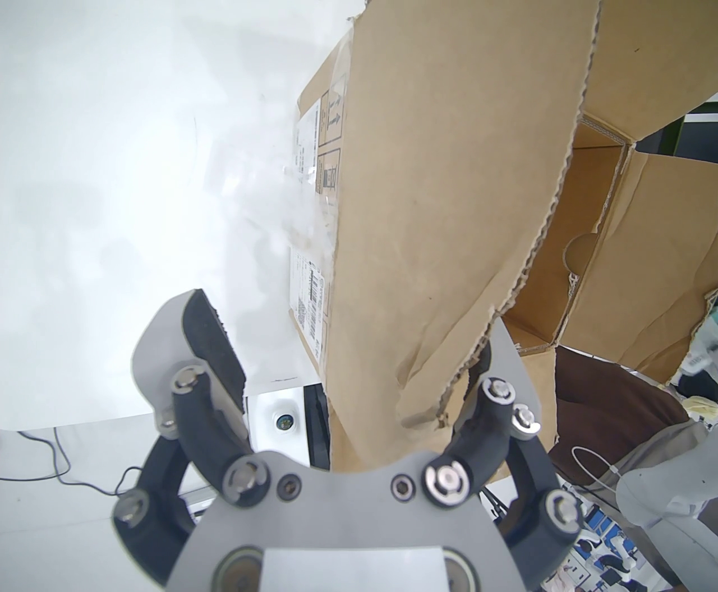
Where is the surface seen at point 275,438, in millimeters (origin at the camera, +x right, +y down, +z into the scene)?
(-202, 382, 728)

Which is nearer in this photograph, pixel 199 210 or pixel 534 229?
pixel 534 229

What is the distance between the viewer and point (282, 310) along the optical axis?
0.35 m

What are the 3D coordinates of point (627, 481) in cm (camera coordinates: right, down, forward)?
(63.0, 41.1, 53.6)

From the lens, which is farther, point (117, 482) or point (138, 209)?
point (117, 482)

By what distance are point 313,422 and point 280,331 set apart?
0.53 meters

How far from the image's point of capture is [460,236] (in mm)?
81

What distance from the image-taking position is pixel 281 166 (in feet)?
0.95

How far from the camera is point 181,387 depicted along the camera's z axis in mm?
75

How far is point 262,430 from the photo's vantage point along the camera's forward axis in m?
0.71

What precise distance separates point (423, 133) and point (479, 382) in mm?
87

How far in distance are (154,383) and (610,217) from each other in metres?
0.41

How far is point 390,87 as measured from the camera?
0.10m

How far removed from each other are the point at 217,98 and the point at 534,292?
1.386ft

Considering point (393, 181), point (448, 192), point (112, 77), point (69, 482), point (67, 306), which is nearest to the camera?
point (448, 192)

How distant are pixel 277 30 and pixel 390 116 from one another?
25.0cm

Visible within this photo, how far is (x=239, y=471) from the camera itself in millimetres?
61

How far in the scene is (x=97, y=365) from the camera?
28.4 centimetres

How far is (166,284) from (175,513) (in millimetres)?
276

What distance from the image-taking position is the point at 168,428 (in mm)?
76

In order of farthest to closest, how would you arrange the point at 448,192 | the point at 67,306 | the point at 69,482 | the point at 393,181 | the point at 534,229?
the point at 69,482 → the point at 67,306 → the point at 393,181 → the point at 448,192 → the point at 534,229

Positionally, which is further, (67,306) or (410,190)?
(67,306)

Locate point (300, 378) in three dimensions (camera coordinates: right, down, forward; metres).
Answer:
(-0.071, 0.116, 0.393)
